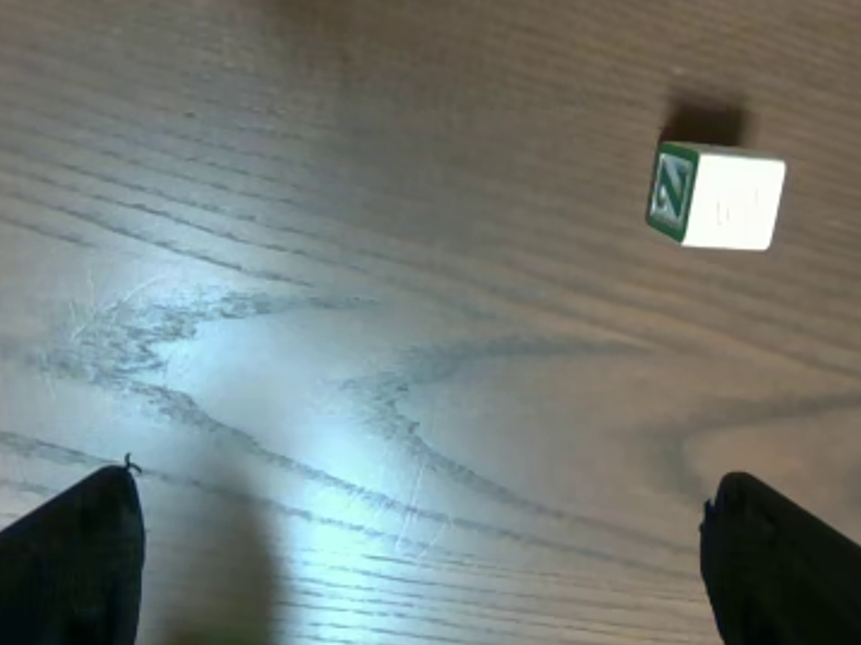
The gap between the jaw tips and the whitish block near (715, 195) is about 17.7cm.
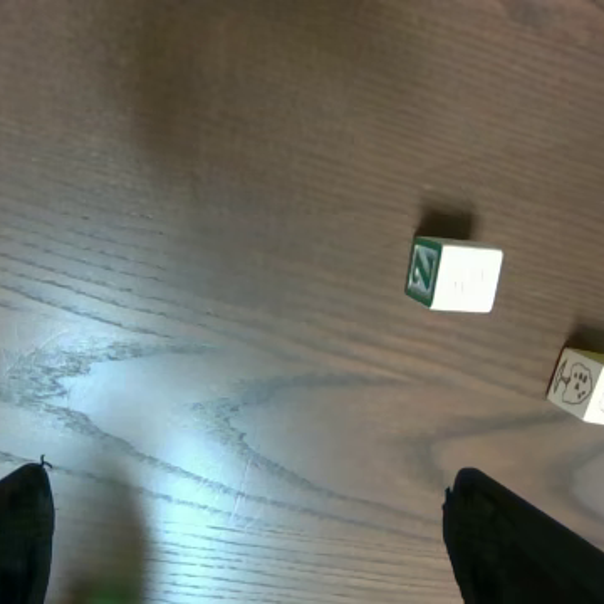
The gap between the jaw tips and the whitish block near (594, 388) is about 24.3cm.
